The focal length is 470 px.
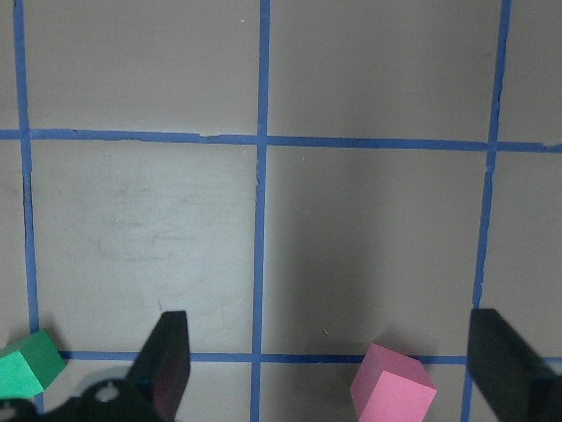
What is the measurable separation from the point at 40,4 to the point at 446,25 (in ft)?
1.30

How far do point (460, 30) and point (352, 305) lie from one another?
303 millimetres

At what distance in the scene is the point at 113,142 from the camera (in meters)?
0.47

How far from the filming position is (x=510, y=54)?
46.1 centimetres

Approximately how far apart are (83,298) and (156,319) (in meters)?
0.08

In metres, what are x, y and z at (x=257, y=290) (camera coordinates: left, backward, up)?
(0.025, -0.499, -0.085)

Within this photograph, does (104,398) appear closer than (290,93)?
Yes

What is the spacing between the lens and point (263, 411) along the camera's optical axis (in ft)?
1.71

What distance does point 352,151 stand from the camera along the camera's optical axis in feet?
1.56

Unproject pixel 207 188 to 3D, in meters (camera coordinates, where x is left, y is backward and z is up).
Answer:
(0.075, -0.481, 0.024)

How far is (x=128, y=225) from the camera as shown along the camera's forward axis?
487 mm

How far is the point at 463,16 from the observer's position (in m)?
0.46

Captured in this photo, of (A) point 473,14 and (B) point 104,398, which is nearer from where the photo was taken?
(B) point 104,398

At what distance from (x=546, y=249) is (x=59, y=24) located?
0.55m

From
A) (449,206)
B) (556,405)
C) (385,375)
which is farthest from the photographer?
(449,206)

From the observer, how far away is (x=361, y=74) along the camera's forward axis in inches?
18.24

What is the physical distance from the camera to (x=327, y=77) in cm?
46.3

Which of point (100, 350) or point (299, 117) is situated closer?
point (299, 117)

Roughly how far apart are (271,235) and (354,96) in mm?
166

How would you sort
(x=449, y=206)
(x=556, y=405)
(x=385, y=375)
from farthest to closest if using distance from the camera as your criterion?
(x=449, y=206), (x=385, y=375), (x=556, y=405)

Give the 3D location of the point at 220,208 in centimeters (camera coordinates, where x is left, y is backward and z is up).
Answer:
(6.2, -48.5, 0.3)

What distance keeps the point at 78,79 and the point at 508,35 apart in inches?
16.93

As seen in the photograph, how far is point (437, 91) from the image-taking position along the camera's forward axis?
466 millimetres
